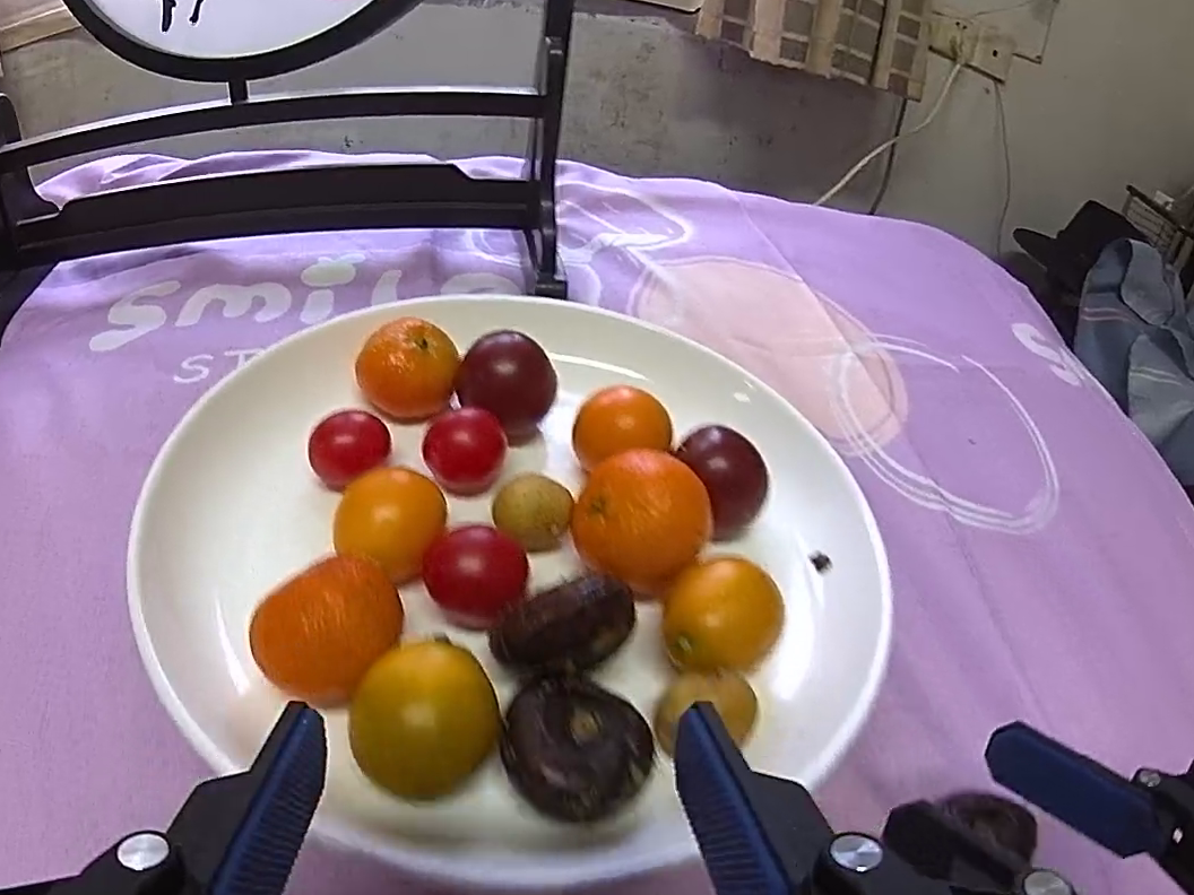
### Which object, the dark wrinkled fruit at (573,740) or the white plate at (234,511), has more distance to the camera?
the white plate

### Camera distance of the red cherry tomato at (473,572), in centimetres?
approximately 20.0 centimetres

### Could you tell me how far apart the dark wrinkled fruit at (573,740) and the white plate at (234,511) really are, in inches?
approximately 5.8 inches

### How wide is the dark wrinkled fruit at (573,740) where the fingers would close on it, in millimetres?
approximately 40 millimetres

